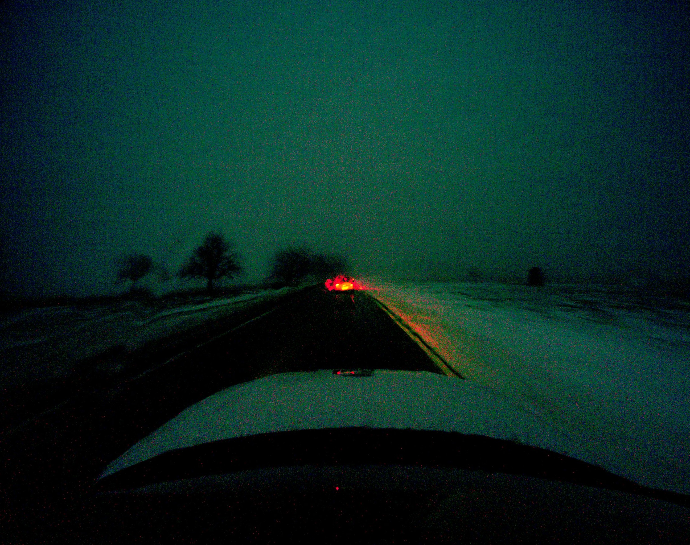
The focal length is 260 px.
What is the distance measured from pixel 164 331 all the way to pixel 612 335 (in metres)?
12.0

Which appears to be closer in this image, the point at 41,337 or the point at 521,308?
the point at 41,337

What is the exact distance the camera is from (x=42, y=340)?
24.5 feet

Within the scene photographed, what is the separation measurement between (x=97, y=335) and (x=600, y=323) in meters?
15.6

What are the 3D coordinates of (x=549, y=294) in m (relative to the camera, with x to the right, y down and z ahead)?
(14.87, 1.71, 19.19)

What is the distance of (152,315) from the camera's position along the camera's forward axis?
1214 centimetres

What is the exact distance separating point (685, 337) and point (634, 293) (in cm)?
1722

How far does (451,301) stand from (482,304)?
173cm

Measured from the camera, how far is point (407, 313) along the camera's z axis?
30.7 feet

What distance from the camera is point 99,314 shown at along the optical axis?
13.2 m

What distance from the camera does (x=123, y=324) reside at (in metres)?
9.31

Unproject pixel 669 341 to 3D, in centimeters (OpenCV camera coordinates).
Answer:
(757, 166, 612)

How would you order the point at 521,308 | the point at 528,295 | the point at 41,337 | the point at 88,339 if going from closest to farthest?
the point at 88,339
the point at 41,337
the point at 521,308
the point at 528,295

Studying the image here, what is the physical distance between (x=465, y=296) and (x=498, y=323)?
1098cm

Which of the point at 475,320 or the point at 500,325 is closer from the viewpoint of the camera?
the point at 500,325

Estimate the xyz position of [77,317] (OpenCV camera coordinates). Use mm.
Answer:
(-12893, 2151, 12223)

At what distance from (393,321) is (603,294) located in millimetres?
19084

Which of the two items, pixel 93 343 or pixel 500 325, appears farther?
pixel 500 325

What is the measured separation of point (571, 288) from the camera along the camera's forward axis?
24.5 meters

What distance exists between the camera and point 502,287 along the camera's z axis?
2734 centimetres

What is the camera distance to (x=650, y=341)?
20.4ft

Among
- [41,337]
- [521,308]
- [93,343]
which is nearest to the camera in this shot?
[93,343]

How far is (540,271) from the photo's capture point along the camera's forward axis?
115 feet
